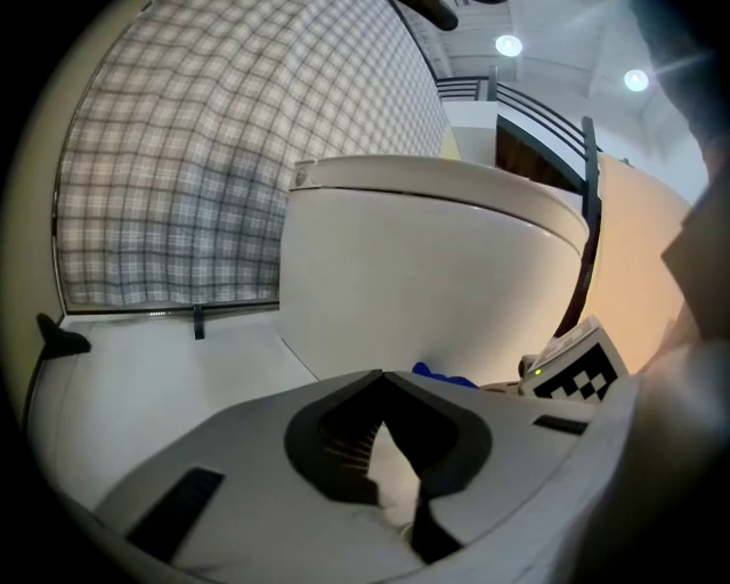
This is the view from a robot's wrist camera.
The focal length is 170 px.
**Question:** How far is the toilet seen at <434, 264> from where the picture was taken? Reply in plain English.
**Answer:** The estimated depth of the toilet seen at <434, 264> from the camera is 21.6 centimetres.

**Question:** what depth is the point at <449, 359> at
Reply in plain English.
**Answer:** Seen from the camera, the point at <449, 359> lies at a depth of 22.0 centimetres.

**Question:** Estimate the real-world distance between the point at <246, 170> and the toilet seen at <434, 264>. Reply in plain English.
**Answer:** The point at <246, 170> and the toilet seen at <434, 264> sit about 55.9 centimetres from each other.

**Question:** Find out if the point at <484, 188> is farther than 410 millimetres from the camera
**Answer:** Nope.

